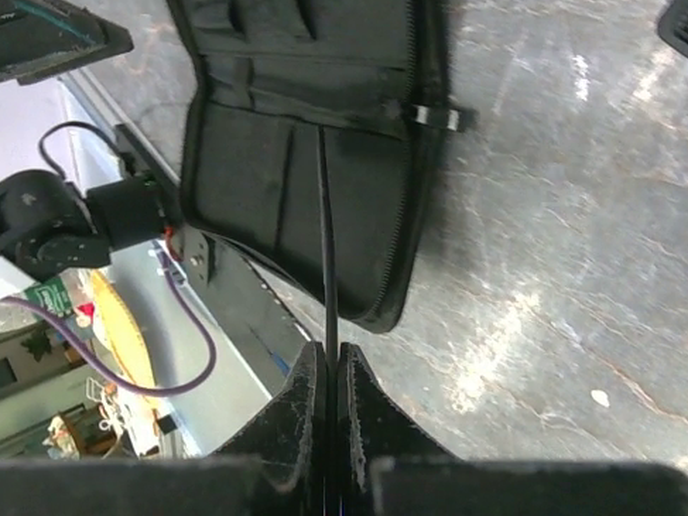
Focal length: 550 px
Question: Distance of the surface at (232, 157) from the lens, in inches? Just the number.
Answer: 14.5

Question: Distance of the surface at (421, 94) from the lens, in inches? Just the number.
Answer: 9.1

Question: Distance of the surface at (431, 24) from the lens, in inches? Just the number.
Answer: 8.5

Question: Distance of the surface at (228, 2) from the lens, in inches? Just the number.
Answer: 12.2

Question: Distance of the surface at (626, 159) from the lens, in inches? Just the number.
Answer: 7.2

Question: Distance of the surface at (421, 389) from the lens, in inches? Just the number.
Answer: 12.5

